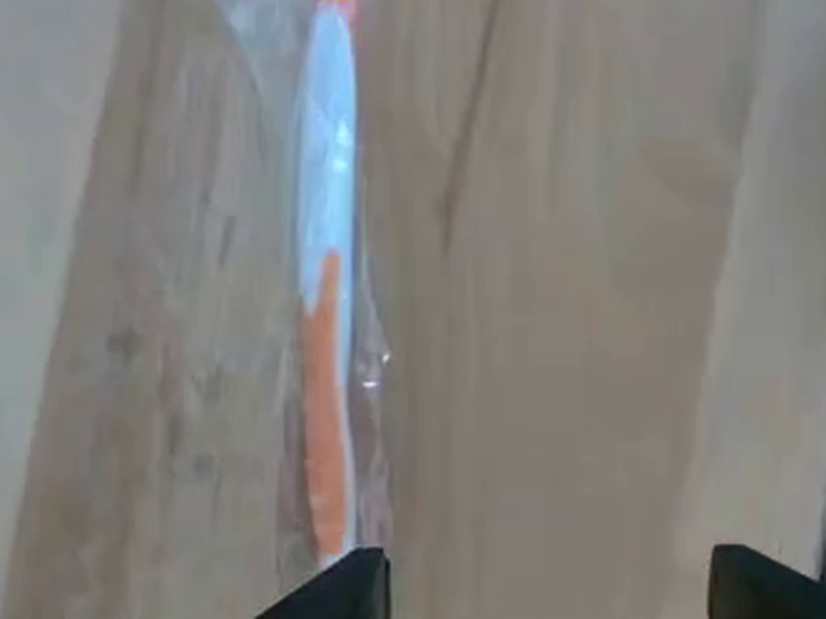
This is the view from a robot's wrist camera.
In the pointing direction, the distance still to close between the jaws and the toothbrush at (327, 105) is 9 cm.
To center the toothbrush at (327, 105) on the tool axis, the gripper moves 4 cm left and 6 cm up.
